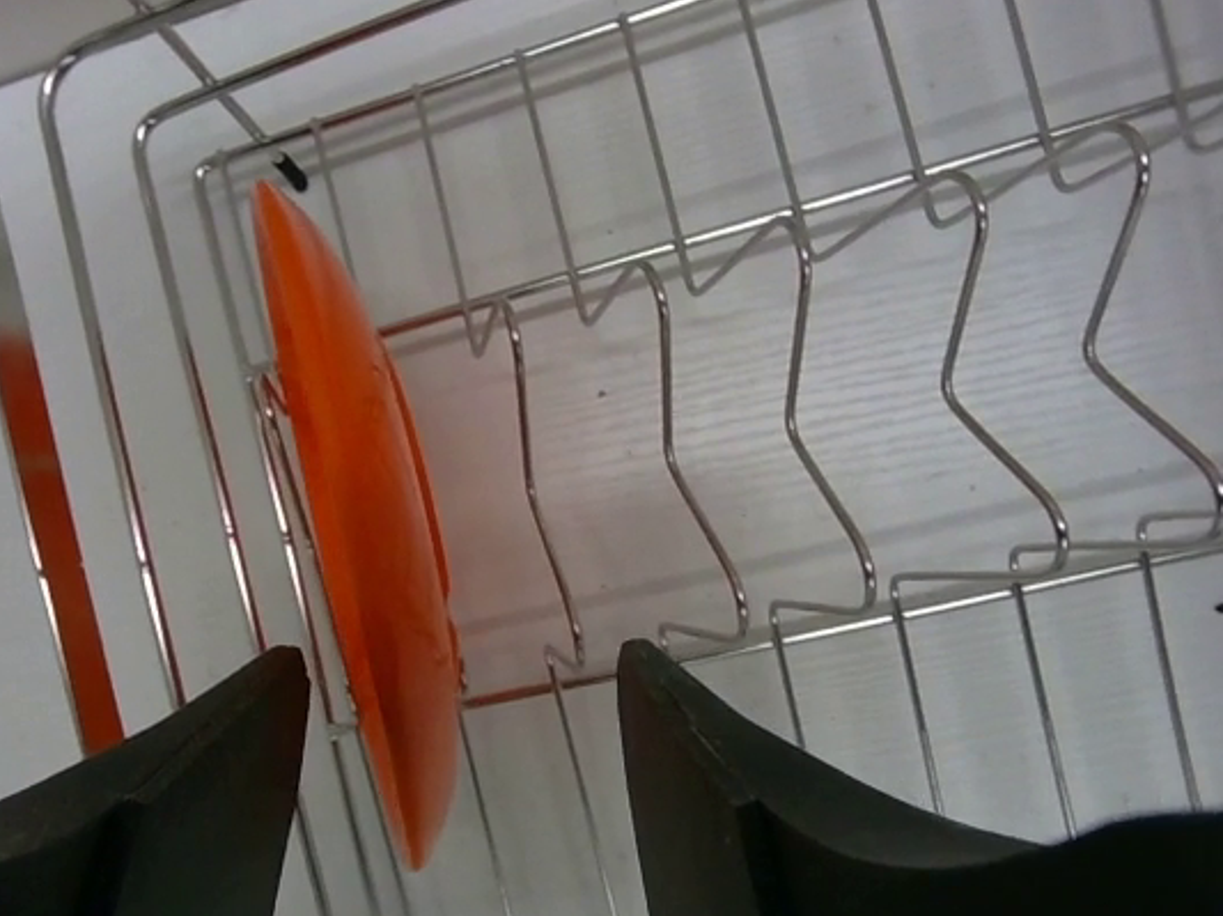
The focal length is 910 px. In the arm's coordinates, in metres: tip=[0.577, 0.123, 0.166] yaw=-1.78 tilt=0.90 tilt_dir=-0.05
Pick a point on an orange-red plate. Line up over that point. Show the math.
Orange-red plate: at (363, 561)
Spot straight below the gripper: (560, 610)
Gap right in the image ~ -0.018 m
Gap up in the image ~ 0.017 m
Image right, in the arm's axes = (cos(yaw), sin(yaw)) = (cos(-1.78), sin(-1.78)) = (-0.208, -0.978)
Image up, in the arm's axes = (-sin(yaw), cos(yaw)) = (0.978, -0.208)
Move = gap right * image right + gap up * image up = -0.018 * (-0.208, -0.978) + 0.017 * (0.978, -0.208) = (0.020, 0.014) m
New position = tip + move = (0.577, 0.123) + (0.020, 0.014) = (0.597, 0.137) m
Distance to move = sqrt(0.020**2 + 0.014**2) = 0.024 m
Lined up already (within 0.02 m)? 0.024 >= 0.02, so no
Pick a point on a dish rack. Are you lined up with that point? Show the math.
Dish rack: at (788, 334)
Spot straight below the gripper: (560, 610)
Gap right in the image ~ 0.067 m
Gap up in the image ~ 0.080 m
Image right, in the arm's axes = (cos(yaw), sin(yaw)) = (cos(-1.78), sin(-1.78)) = (-0.208, -0.978)
Image up, in the arm's axes = (-sin(yaw), cos(yaw)) = (0.978, -0.208)
Move = gap right * image right + gap up * image up = 0.067 * (-0.208, -0.978) + 0.080 * (0.978, -0.208) = (0.064, -0.082) m
New position = tip + move = (0.577, 0.123) + (0.064, -0.082) = (0.641, 0.041) m
Distance to move = sqrt(0.064**2 + (-0.082)**2) = 0.104 m
Lined up (within 0.02 m)? 0.104 >= 0.02, so no
